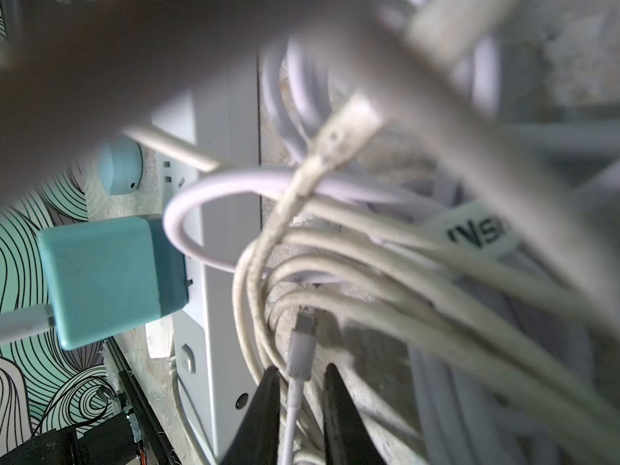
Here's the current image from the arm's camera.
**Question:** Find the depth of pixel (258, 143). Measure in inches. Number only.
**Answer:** 4.5

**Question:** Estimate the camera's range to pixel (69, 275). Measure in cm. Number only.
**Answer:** 8.5

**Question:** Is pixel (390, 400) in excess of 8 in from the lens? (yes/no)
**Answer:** no

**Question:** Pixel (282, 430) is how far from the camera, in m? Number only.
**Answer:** 0.117

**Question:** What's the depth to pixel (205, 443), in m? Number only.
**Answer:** 0.131

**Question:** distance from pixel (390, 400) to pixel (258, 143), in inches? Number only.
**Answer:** 4.2

